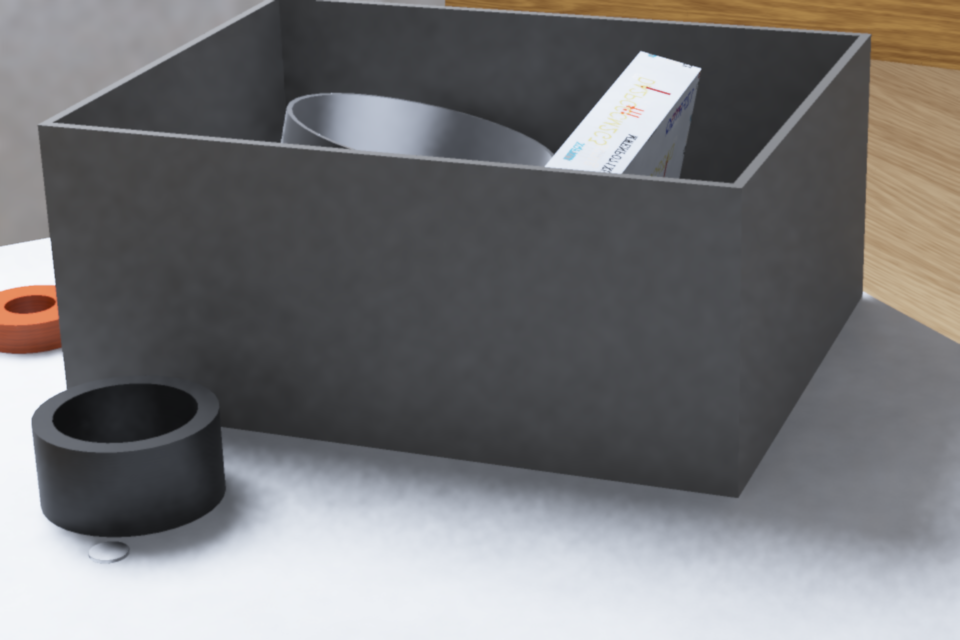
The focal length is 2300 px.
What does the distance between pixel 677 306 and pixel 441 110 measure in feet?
1.215

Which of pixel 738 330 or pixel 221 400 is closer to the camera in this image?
pixel 738 330

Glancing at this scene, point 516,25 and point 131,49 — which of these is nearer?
point 516,25

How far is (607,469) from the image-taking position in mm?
1215

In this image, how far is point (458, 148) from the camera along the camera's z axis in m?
1.493

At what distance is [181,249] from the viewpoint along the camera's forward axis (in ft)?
4.143

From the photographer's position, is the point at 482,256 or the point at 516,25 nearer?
the point at 482,256

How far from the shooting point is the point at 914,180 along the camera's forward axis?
12.905ft

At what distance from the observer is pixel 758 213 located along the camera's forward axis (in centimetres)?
116.8

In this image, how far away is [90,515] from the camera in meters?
1.172

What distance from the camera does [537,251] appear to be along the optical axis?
1.183 meters

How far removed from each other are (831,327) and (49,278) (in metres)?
0.521

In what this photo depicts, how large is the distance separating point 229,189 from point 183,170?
0.028 m

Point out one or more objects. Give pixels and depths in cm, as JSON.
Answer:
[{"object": "coin", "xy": [109, 552], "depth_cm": 115.5}]

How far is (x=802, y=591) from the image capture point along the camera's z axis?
109.9cm

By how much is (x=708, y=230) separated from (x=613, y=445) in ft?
0.444

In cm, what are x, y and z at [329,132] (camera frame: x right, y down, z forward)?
(-9.6, -12.0, 146.9)

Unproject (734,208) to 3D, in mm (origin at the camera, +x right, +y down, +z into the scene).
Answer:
(126, -55, 1135)
